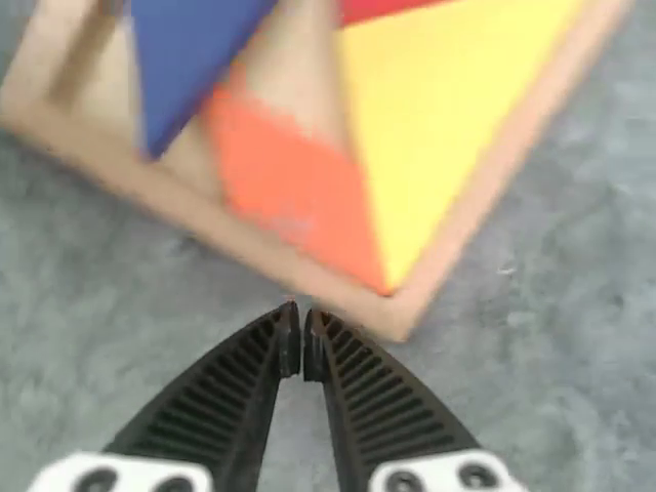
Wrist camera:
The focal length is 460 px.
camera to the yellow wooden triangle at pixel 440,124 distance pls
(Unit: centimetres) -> Roughly 12 centimeters.
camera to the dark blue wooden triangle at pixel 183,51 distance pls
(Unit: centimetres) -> Roughly 11 centimeters.
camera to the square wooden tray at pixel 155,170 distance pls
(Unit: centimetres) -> Roughly 12 centimeters.
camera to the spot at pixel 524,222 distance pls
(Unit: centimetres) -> Roughly 13 centimeters.
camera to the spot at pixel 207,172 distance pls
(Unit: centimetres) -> Roughly 12 centimeters.
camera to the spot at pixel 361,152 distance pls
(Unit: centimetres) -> Roughly 12 centimeters.
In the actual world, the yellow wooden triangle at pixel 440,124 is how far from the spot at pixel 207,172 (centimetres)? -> Roughly 6 centimeters.
